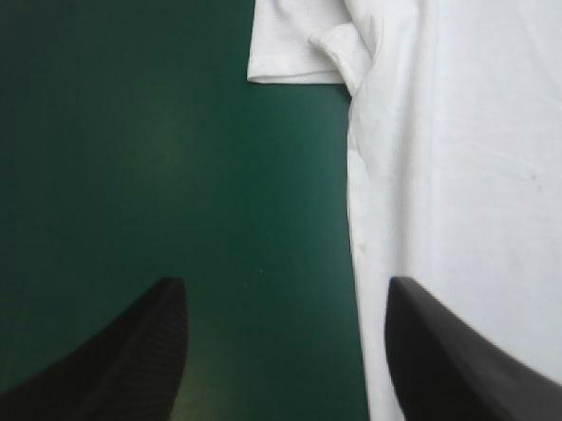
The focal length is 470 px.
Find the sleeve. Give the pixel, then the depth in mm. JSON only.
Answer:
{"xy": [298, 40], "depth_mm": 345}

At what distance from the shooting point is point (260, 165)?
32.6 cm

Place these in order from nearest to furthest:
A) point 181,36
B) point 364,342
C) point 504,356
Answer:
1. point 504,356
2. point 364,342
3. point 181,36

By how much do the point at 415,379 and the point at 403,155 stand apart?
0.217 meters

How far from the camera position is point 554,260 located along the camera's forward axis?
268mm

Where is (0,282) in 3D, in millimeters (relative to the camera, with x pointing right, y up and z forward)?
(-198, -50, 341)

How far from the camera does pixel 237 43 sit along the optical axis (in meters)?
0.357

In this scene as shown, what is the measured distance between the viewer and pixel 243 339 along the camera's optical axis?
29.7 centimetres

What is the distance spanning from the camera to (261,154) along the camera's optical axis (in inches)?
12.91

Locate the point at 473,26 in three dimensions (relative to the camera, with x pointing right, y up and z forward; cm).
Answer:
(13.4, 12.9, 32.3)

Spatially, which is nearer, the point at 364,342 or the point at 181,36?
the point at 364,342

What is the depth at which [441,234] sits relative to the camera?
0.928ft

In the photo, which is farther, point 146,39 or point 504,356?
point 146,39

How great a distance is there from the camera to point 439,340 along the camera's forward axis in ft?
0.285

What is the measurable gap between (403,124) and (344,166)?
4.7cm

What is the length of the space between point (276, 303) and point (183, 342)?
7.19 inches

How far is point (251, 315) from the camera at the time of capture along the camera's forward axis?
30.0 centimetres

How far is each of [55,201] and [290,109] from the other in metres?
0.185
